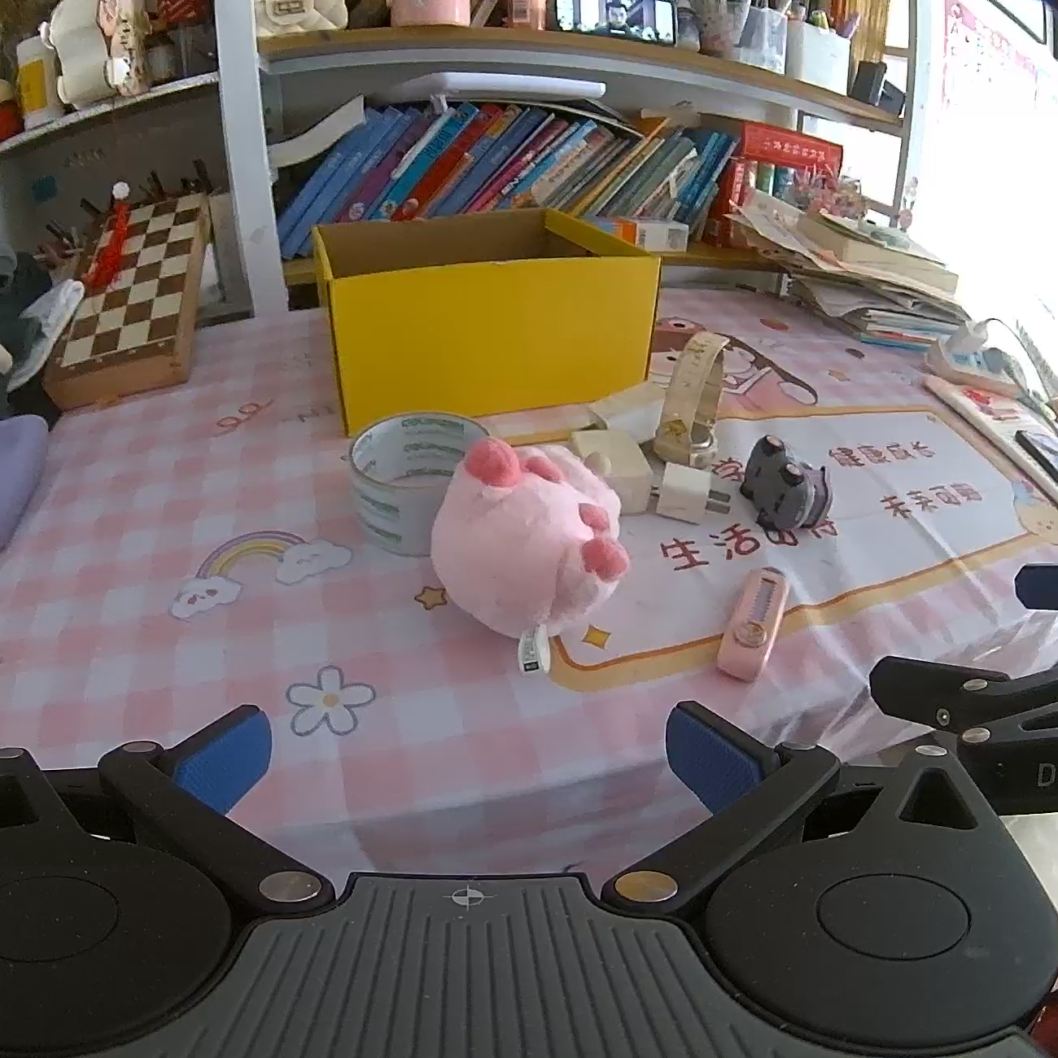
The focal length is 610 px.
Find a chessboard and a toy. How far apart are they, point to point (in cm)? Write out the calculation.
Chessboard: at (127, 339), depth ≈ 46.9 cm
Toy: at (525, 531), depth ≈ 24.3 cm
Gap across the image ≈ 38.9 cm
Depth gap = 46.9 − 24.3 = 22.6 cm
Straight-line distance = √(gap across the image² + depth gap²) = √(38.9² + 22.6²) = 45.0 cm
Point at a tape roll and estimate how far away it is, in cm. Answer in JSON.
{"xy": [403, 461], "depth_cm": 37.2}
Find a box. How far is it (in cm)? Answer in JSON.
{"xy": [511, 310], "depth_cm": 38.3}
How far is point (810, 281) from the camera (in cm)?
62.1
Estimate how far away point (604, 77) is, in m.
0.691
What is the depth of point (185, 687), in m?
0.262
